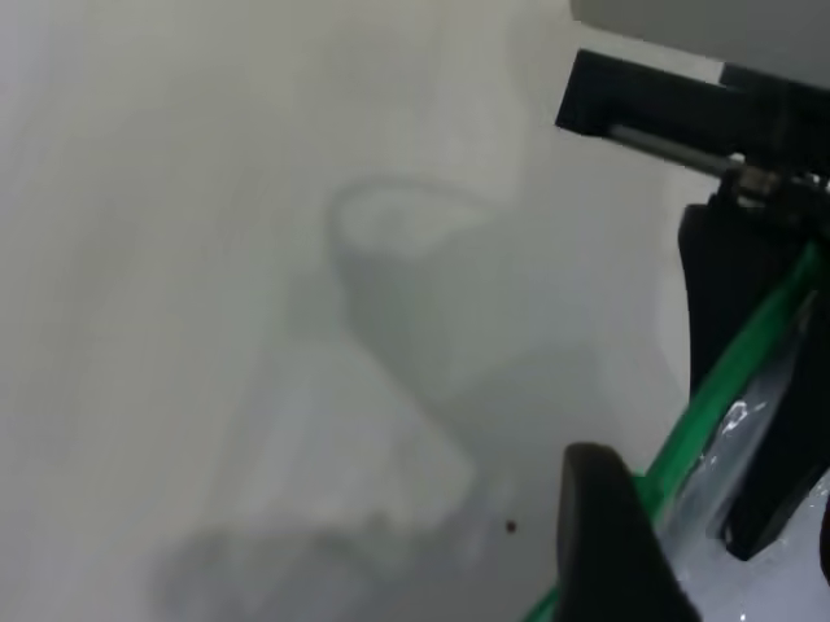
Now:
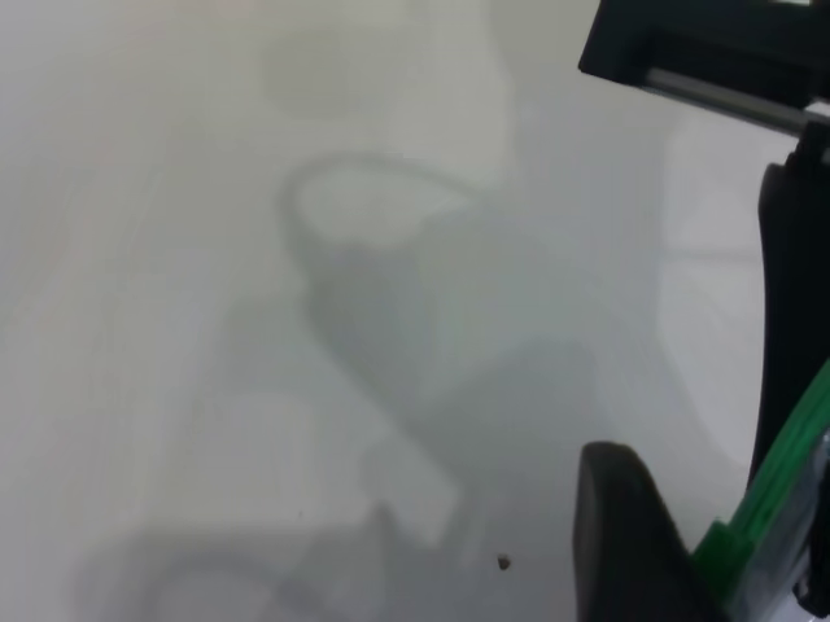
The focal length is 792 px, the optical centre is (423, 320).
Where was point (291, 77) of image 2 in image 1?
[333, 108]
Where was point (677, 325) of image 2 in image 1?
[674, 326]
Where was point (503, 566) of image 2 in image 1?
[511, 530]
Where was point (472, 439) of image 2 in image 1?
[486, 424]
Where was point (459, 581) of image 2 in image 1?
[472, 543]
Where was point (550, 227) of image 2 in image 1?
[560, 238]
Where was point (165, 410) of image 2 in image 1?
[226, 395]
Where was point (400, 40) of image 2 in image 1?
[429, 73]
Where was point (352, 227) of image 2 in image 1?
[384, 239]
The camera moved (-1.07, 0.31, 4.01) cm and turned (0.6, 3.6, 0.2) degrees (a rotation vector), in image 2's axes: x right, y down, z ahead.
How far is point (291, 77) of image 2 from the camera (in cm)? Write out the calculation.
In image 1: (333, 108)
Lens distortion: small
With the camera's turn undone = (333, 108) rotated by (-0.6, -3.6, -0.2) degrees = (282, 115)
Shift in y = 115 - 77 = 38 px
Pixels from centre = 115 - 320 = -205 px
Depth = (focal length * move down - pixels from centre * move ahead) / shift = (792 * 0.31 - (-205) * 4.01) / 38 = (245.52 - (-822.05)) / 38 = 1067.57 / 38 = 28.1 cm
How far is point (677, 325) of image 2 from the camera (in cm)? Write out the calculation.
In image 1: (674, 326)
Lens distortion: small
With the camera's turn undone = (674, 326) rotated by (-0.6, -3.6, -0.2) degrees = (620, 333)
Shift in x = 620 - 677 = -57 px
Pixels from centre = 620 - 423 = 197 px
Depth = (focal length * move right - pixels from centre * move ahead) / shift = (792 * (-1.07) - 197 * 4.01) / (-57) = (-847.44 - 789.97) / (-57) = -1637.41 / (-57) = 28.7 cm
